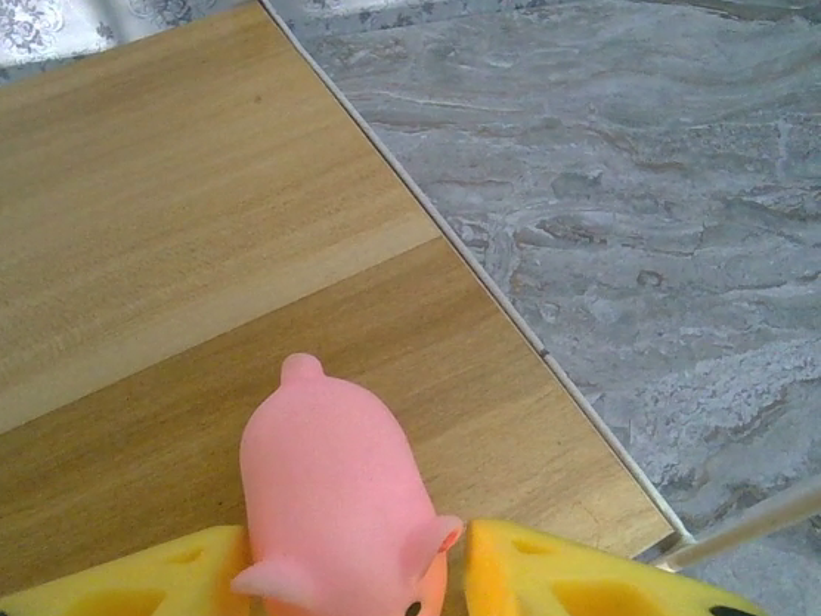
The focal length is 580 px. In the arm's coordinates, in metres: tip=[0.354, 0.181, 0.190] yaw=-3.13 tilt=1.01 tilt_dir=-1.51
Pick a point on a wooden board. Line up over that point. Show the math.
Wooden board: pixel (96, 302)
Spot straight below the gripper: (357, 549)
Gap right in the picture ≈ -0.060 m
Gap up in the picture ≈ 0.060 m
Picture right, in the arm's axes = (cos(yaw), sin(yaw)) = (cos(-3.13), sin(-3.13)) = (-1.000, -0.012)
Picture up, in the arm's axes = (-sin(yaw), cos(yaw)) = (0.012, -1.000)
Move = gap right · picture right + gap up · picture up = -0.060 · (-1.000, -0.012) + 0.060 · (0.012, -1.000) = (0.061, -0.059) m
Goal = tip + move = (0.354, 0.181) + (0.061, -0.059) = (0.415, 0.122) m
Distance to move = √(0.061² + (-0.059)²) = 0.085 m
Already lined up (within 0.02 m)? 0.085 ≥ 0.02, so no
